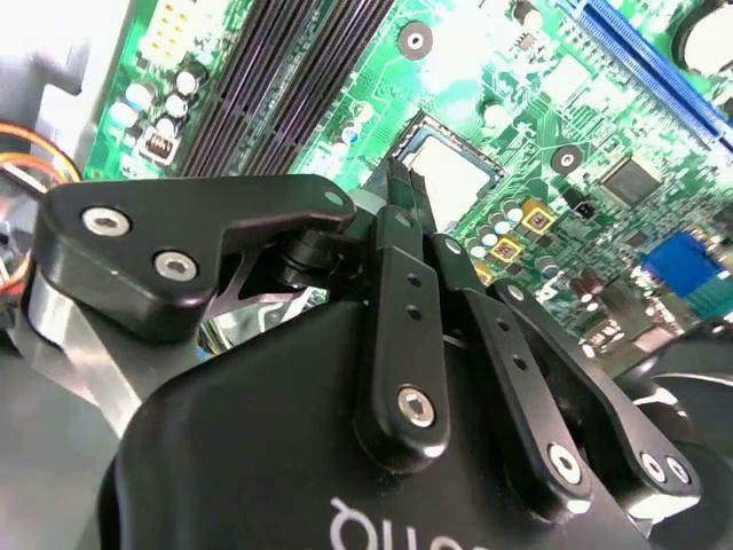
Question: Quick one: depth of the cpu at (451,172)?
Answer: 17.4 centimetres

Question: Quick one: depth of point (328,366)?
Answer: 7.6 centimetres

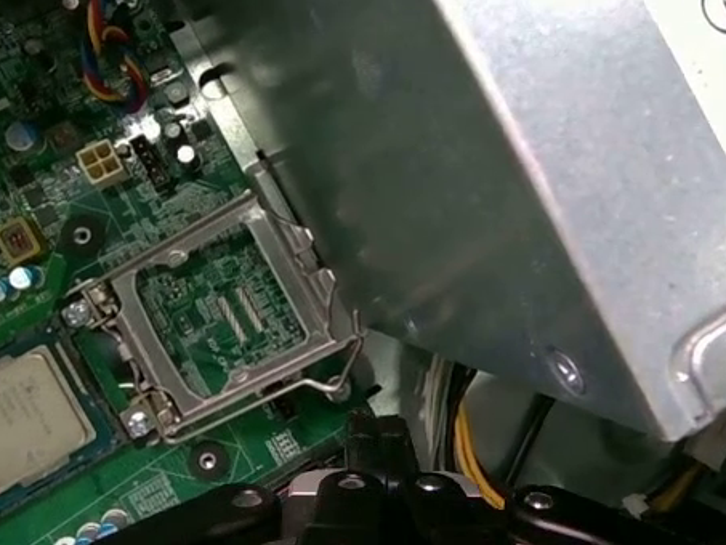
Question: Quick one: depth of the cpu at (13,422)?
Answer: 17.2 centimetres

Question: Quick one: depth of point (334,430)?
Answer: 19.4 centimetres

